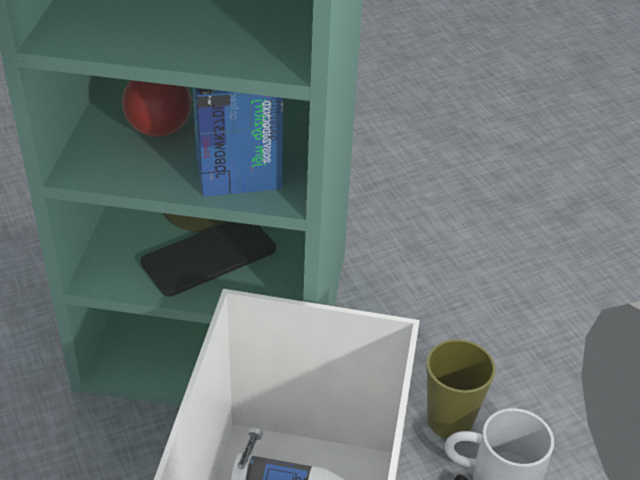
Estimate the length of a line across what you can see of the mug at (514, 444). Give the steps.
Real size ≈ 11.4 cm
Endpoints: (445, 444), (553, 444)
Size in the image = 553 - 445 = 108 px
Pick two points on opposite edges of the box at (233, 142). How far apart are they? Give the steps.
Real size ≈ 8.0 cm
Endpoints: (196, 142), (281, 142)
Size in the image = 281 - 196 = 85 px
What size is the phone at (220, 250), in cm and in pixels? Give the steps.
Real size ≈ 14.1 cm
Endpoints: (151, 278), (264, 233)
Size in the image = √((264 - 151)² + (278 - 233)²) = 122 px
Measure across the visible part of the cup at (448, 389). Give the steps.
Real size ≈ 6.8 cm
Endpoints: (427, 389), (488, 389)
Size in the image = 488 - 427 = 61 px
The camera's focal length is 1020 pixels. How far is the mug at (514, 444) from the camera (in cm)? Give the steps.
Distance = focal length × real size / size in the image = 1020 × 11.4 / 108 = 107.7 cm
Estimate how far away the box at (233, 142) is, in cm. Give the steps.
Distance = focal length × real size / size in the image = 1020 × 8.0 / 85 = 96.0 cm
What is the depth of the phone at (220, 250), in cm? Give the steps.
Distance = focal length × real size / size in the image = 1020 × 14.1 / 122 = 117.9 cm
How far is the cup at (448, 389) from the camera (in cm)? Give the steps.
Distance = focal length × real size / size in the image = 1020 × 6.8 / 61 = 113.7 cm
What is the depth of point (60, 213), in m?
1.048
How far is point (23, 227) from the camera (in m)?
1.409
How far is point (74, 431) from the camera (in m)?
1.162
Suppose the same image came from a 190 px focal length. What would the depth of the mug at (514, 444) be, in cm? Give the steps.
Distance = focal length × real size / size in the image = 190 × 11.4 / 108 = 20.1 cm
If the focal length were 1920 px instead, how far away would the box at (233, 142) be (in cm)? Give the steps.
Distance = focal length × real size / size in the image = 1920 × 8.0 / 85 = 180.7 cm
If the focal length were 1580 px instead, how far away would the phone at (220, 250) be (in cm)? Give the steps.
Distance = focal length × real size / size in the image = 1580 × 14.1 / 122 = 182.6 cm
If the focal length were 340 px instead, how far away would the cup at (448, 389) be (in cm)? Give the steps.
Distance = focal length × real size / size in the image = 340 × 6.8 / 61 = 37.9 cm
